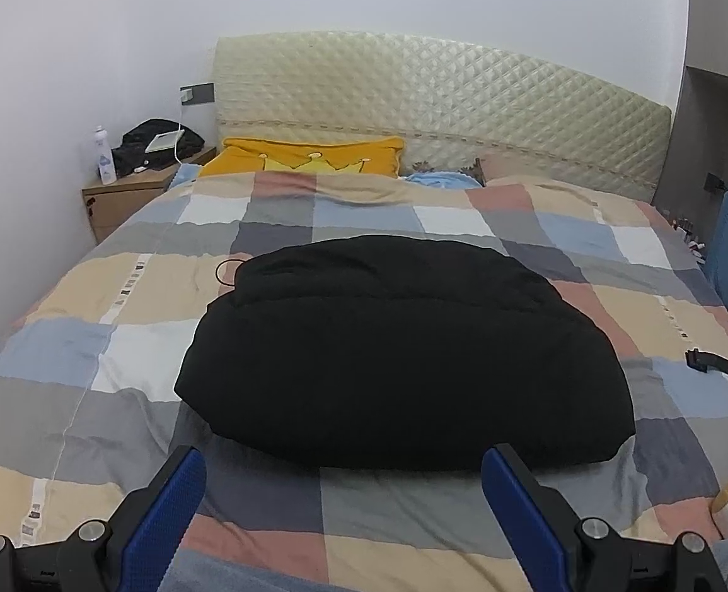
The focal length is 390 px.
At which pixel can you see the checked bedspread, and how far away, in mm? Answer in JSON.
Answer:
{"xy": [54, 355], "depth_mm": 493}

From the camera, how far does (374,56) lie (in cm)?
115.3

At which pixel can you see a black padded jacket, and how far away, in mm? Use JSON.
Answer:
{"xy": [401, 349], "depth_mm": 371}

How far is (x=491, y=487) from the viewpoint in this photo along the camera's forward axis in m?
0.100

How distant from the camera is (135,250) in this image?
2.579ft

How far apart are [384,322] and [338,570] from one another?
251 millimetres

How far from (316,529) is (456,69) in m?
1.356

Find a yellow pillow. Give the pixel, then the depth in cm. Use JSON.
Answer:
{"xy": [306, 156], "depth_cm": 116.3}

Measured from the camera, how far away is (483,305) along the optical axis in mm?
424

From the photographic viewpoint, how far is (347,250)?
0.495m

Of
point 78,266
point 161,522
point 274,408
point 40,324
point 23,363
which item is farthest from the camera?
point 78,266

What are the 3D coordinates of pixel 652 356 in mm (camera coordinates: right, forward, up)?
(571, 604, -99)

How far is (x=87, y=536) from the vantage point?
0.183 ft

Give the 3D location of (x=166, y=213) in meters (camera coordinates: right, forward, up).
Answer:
(-0.531, 0.945, 0.237)

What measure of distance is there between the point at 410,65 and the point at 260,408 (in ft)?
4.093

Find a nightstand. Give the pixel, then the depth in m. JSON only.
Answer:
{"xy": [123, 197], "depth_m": 1.169}

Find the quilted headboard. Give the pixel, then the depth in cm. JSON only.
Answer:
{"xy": [445, 109], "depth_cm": 122.8}

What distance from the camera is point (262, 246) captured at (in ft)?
2.680

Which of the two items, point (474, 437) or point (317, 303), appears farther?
point (317, 303)

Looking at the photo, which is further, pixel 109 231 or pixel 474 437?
pixel 109 231

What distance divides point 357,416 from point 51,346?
0.563m

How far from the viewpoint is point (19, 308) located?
89.7cm
